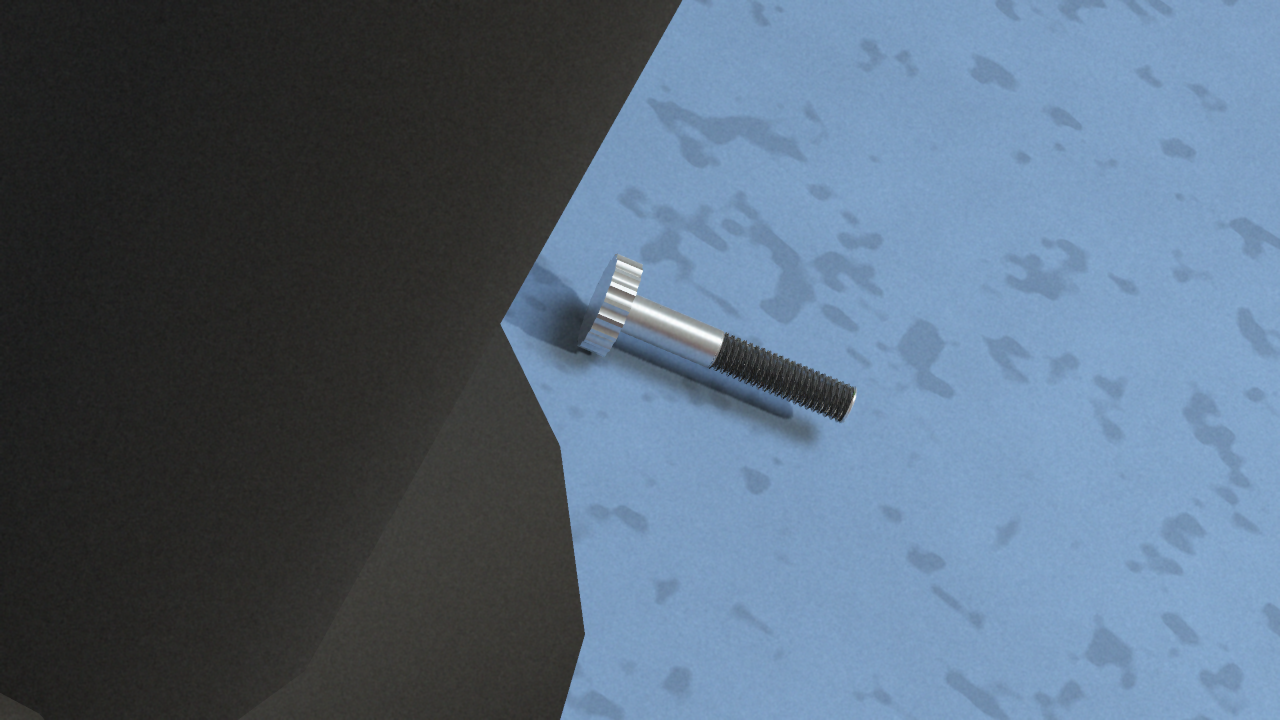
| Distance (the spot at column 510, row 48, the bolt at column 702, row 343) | 12 inches |
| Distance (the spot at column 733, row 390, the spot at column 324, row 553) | 10 inches |
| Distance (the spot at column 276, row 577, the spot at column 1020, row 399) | 12 inches |
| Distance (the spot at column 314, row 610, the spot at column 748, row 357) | 10 inches |
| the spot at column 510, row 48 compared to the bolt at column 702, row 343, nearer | The spot at column 510, row 48 |
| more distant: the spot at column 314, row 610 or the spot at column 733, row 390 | The spot at column 733, row 390 |
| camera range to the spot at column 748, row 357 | 21 inches |
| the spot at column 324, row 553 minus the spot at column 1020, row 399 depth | -11 inches |
